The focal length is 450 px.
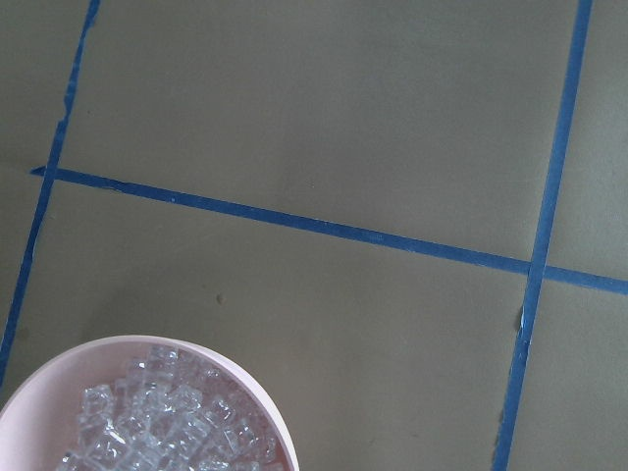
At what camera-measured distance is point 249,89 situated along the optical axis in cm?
37.8

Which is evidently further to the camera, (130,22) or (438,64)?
(130,22)

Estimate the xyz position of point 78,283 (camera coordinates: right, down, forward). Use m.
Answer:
(-0.198, 0.041, 0.380)

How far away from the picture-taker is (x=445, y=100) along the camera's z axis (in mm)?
359

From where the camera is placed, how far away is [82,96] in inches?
15.50

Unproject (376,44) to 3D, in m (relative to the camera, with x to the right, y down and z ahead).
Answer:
(0.050, -0.154, 0.369)

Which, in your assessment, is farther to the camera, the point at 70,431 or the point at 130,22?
the point at 130,22

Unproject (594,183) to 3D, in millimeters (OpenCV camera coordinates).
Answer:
(211, -38, 342)

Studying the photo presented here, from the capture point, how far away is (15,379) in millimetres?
379

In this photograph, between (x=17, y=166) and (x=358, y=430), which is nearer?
(x=358, y=430)

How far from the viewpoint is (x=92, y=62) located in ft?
1.30

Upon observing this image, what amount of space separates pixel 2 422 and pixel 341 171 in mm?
283

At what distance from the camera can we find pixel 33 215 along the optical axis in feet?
1.28

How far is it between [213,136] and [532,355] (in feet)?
0.99

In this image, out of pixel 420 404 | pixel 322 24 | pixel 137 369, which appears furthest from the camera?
pixel 322 24

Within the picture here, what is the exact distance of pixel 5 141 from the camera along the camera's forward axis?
398mm

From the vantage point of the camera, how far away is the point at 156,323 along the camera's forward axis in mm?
369

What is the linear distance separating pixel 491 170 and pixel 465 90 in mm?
67

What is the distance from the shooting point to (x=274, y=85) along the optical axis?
0.38 metres

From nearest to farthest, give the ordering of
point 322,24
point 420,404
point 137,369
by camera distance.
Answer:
point 137,369
point 420,404
point 322,24

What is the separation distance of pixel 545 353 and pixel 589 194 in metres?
0.12

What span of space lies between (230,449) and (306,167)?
0.22m
